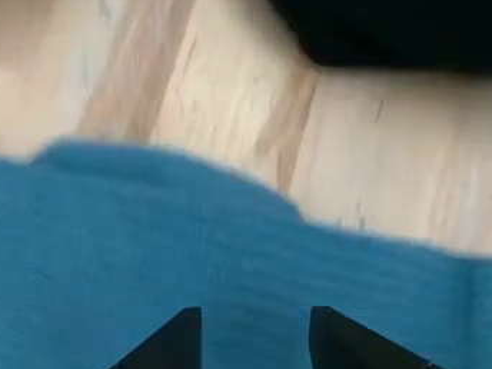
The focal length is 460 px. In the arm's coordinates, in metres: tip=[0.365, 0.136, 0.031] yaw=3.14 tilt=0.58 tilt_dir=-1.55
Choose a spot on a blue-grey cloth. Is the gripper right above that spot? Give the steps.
Blue-grey cloth: at (178, 258)
Spot straight below the gripper: (247, 329)
Offset right in the image ~ -0.020 m
Offset up in the image ~ 0.020 m
Image right, in the arm's axes = (cos(yaw), sin(yaw)) = (cos(3.14), sin(3.14)) = (-1.000, 0.002)
Image up, in the arm's axes = (-sin(yaw), cos(yaw)) = (-0.002, -1.000)
Move = offset right * image right + offset up * image up = -0.020 * (-1.000, 0.002) + 0.020 * (-0.002, -1.000) = (0.020, -0.020) m
Target = tip + move = (0.365, 0.136) + (0.020, -0.020) = (0.385, 0.116) m
Length of the move = sqrt(0.020**2 + (-0.020)**2) = 0.028 m
Lined up (within 0.02 m)? 0.028 >= 0.02, so no
